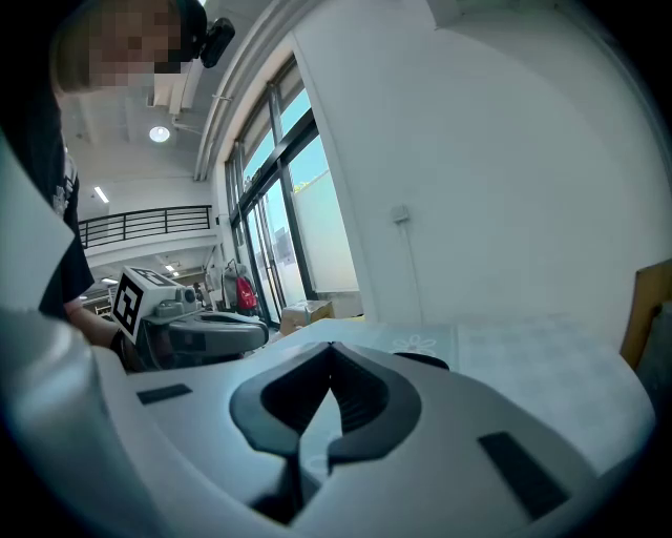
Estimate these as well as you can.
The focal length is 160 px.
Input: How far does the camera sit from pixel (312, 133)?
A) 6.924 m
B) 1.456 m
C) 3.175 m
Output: B
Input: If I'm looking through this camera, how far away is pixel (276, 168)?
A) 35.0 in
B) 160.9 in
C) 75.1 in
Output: C
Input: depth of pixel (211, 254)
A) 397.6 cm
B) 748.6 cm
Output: A
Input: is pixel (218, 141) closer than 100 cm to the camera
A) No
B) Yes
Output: A
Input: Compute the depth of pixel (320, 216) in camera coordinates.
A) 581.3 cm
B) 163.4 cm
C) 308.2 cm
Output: B
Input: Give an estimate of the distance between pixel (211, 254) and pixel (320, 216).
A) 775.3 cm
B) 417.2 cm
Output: B
